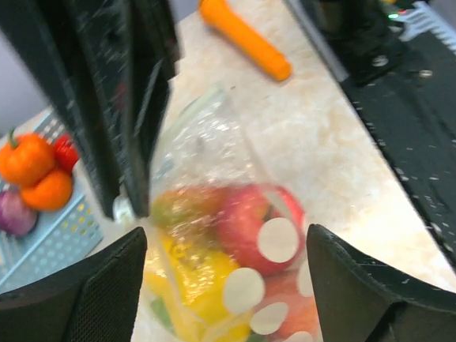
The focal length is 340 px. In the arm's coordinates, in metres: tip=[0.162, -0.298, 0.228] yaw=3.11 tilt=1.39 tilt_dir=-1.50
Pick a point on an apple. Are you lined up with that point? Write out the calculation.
Apple: pixel (261, 236)
Spot straight below the gripper: (303, 285)
Gap right in the picture ≈ -0.015 m
Gap up in the picture ≈ 0.025 m
Picture right, in the arm's axes = (cos(yaw), sin(yaw)) = (cos(3.11), sin(3.11)) = (-1.000, 0.032)
Picture up, in the arm's axes = (-sin(yaw), cos(yaw)) = (-0.032, -1.000)
Move = gap right · picture right + gap up · picture up = -0.015 · (-1.000, 0.032) + 0.025 · (-0.032, -1.000) = (0.014, -0.025) m
Goal = tip + move = (0.162, -0.298) + (0.014, -0.025) = (0.176, -0.323) m
Length of the move = √(0.014² + (-0.025)²) = 0.029 m
Lined up (within 0.02 m)? 0.029 ≥ 0.02, so no
